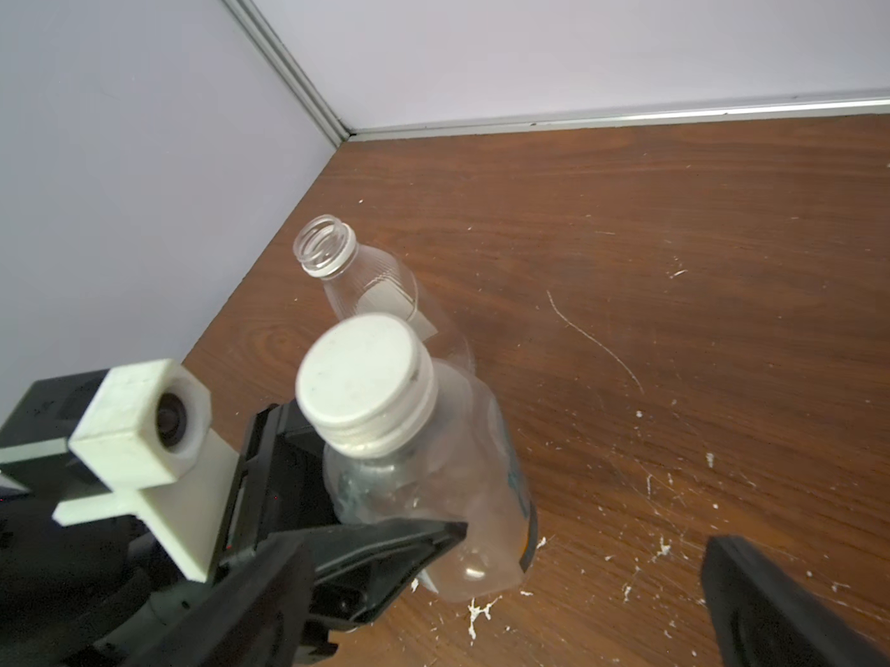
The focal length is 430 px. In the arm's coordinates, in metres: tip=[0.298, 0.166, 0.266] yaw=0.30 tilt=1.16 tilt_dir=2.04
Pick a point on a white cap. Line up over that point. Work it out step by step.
White cap: pixel (367, 385)
Going straight down, the gripper lands at: (628, 637)
Offset right in the picture ≈ -0.038 m
Offset up in the picture ≈ 0.044 m
Picture right, in the arm's axes = (cos(yaw), sin(yaw)) = (cos(0.30), sin(0.30)) = (0.955, 0.296)
Picture up, in the arm's axes = (-sin(yaw), cos(yaw)) = (-0.296, 0.955)
Move = offset right · picture right + offset up · picture up = -0.038 · (0.955, 0.296) + 0.044 · (-0.296, 0.955) = (-0.049, 0.031) m
Target = tip + move = (0.298, 0.166) + (-0.049, 0.031) = (0.249, 0.197) m
Length of the move = √((-0.049)² + 0.031²) = 0.058 m
Lined up to begin with (within 0.02 m)? 0.058 ≥ 0.02, so no
